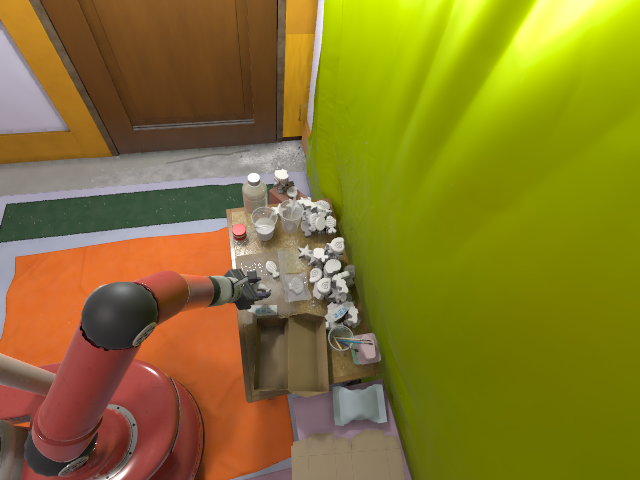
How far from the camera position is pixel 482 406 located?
25.23 inches

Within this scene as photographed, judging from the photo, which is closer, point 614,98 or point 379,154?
point 614,98

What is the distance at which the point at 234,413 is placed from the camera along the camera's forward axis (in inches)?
48.93

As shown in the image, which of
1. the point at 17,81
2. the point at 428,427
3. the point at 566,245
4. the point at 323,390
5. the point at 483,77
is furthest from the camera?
the point at 17,81

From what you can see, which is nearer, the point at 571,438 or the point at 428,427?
the point at 571,438

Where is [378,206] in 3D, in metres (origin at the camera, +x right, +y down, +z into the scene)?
(0.166, -0.095, 1.005)

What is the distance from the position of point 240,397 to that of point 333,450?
17.20 inches

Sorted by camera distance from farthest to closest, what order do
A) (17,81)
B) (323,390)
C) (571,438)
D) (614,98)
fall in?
(17,81) → (323,390) → (571,438) → (614,98)

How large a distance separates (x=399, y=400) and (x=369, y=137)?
29.92 inches

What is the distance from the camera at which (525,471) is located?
0.551 m

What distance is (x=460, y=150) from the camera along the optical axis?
0.591 metres

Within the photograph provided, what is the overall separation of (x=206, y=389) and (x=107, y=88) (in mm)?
1276

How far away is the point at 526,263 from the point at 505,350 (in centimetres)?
15.4

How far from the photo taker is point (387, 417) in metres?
1.041

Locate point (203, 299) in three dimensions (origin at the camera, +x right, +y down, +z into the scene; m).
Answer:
(-0.248, 0.127, 0.755)

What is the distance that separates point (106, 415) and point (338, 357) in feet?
1.995

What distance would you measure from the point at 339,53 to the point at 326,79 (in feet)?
0.360

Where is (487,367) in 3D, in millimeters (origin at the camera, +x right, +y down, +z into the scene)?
(286, 218, 605)

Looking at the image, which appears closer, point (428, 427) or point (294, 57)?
point (428, 427)

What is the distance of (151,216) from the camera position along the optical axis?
161.5 centimetres

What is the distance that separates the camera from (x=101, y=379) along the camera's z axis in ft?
1.768

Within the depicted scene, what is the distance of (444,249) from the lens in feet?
2.282

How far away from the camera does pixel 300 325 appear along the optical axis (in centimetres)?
109.1
